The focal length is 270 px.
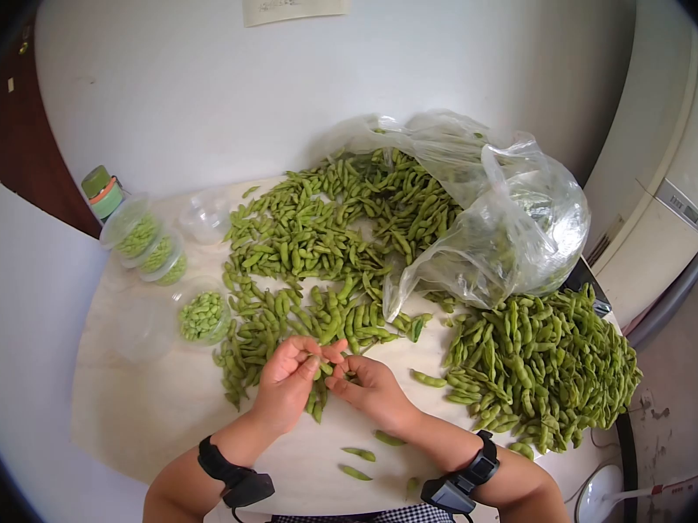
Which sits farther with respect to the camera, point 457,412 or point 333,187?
point 333,187

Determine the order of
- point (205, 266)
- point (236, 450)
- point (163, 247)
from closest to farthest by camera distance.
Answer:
point (236, 450) < point (163, 247) < point (205, 266)

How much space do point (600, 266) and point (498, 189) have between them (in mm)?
596

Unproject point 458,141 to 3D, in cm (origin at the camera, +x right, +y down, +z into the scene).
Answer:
(21.1, -23.5, 45.4)

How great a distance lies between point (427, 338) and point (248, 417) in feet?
0.872

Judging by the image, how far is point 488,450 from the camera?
21.8 centimetres

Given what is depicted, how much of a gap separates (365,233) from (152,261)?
397 millimetres

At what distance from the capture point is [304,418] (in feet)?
1.012

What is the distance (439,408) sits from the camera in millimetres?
308

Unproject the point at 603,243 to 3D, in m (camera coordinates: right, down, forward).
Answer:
(0.706, -0.049, 0.492)

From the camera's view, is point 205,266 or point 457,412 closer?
point 457,412

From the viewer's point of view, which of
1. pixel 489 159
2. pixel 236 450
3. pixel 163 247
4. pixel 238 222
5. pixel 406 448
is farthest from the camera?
pixel 238 222

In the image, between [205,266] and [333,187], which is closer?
[205,266]

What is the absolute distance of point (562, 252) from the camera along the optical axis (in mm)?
292

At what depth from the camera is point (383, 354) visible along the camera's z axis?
36.4 centimetres

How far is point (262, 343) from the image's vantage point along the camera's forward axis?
0.370 m

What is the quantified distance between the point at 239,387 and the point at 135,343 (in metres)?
0.191

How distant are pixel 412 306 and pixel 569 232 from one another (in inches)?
10.71

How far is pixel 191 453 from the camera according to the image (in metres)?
0.220

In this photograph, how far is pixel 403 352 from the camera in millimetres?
363

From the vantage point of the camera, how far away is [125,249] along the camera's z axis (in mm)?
313

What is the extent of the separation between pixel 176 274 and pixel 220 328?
0.578ft

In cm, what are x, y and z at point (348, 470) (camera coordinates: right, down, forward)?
(-0.4, 26.0, 26.0)
